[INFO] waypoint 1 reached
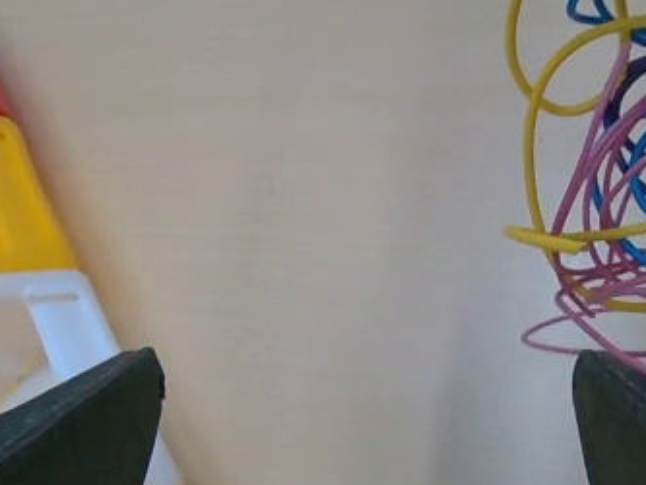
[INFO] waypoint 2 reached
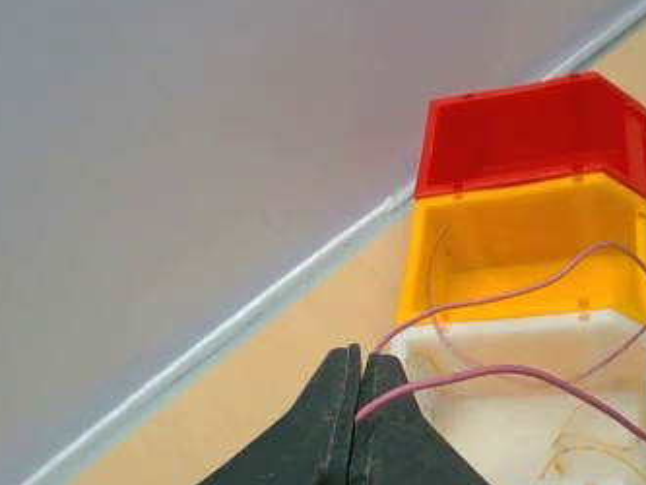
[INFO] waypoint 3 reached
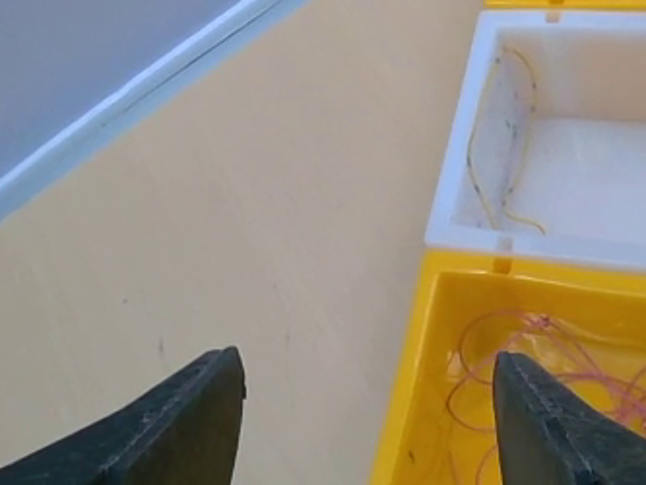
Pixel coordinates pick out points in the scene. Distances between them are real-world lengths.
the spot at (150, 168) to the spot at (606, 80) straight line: 28.8 cm
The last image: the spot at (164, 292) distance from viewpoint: 46.0 cm
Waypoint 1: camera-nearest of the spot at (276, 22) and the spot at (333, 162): The spot at (333, 162)
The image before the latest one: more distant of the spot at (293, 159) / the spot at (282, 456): The spot at (293, 159)
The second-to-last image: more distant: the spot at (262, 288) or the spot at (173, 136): The spot at (262, 288)
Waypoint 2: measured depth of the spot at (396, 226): 68.2 cm
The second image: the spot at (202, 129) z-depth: 58.6 cm
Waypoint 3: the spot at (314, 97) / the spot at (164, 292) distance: 14.9 cm
